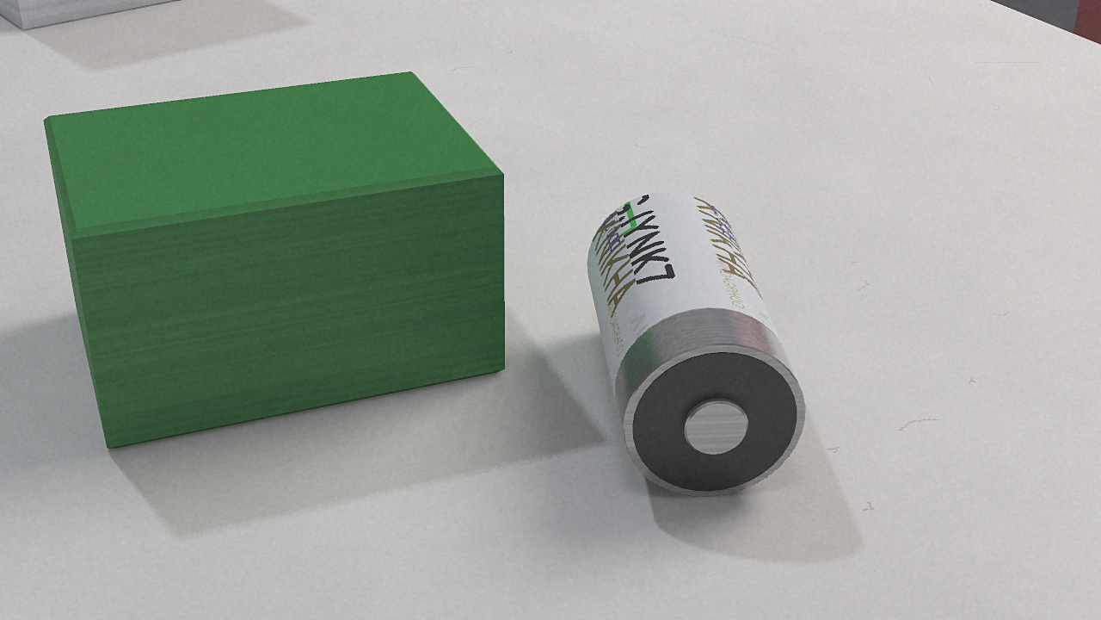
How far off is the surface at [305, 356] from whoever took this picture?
I'd say 21.9 cm.

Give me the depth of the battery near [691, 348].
The battery near [691, 348] sits about 19.4 cm away.

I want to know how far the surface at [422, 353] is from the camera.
22.7 cm or so.

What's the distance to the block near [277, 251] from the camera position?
The block near [277, 251] sits about 20.9 cm away.

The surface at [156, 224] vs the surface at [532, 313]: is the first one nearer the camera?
yes

